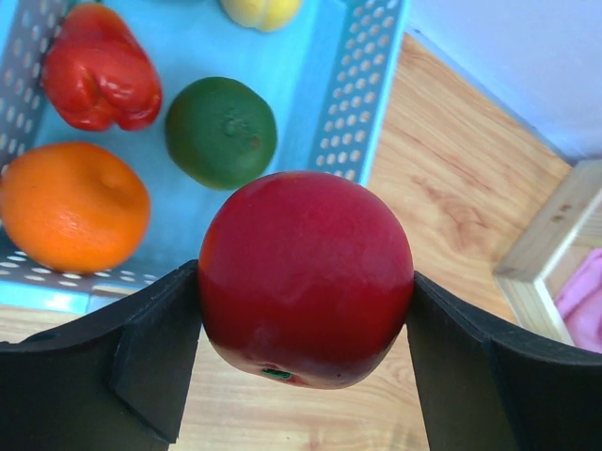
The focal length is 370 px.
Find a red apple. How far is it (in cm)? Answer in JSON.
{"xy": [306, 270], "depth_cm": 10.3}
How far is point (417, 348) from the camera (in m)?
0.127
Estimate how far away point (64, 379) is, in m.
0.061
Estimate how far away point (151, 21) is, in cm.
25.9
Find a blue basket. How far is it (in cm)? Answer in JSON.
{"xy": [323, 70], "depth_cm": 32.2}
